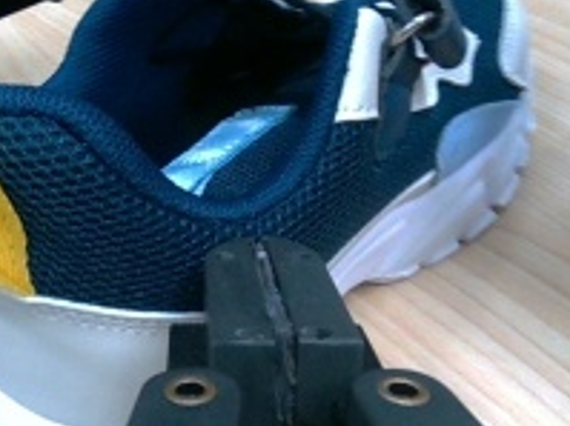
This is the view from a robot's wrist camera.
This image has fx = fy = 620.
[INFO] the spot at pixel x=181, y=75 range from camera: 16.9cm.
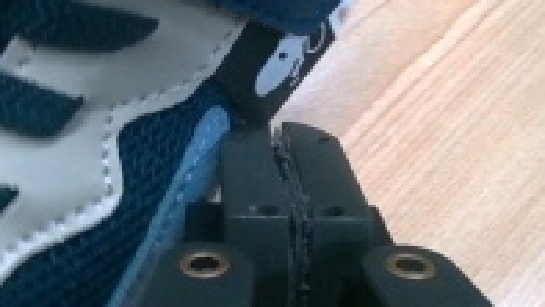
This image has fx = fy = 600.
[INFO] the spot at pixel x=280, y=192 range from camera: 8.9cm.
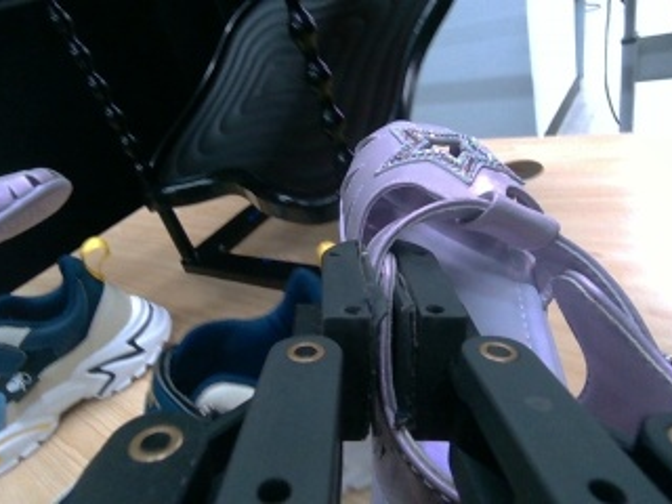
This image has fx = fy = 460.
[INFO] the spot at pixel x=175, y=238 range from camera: 48.5cm.
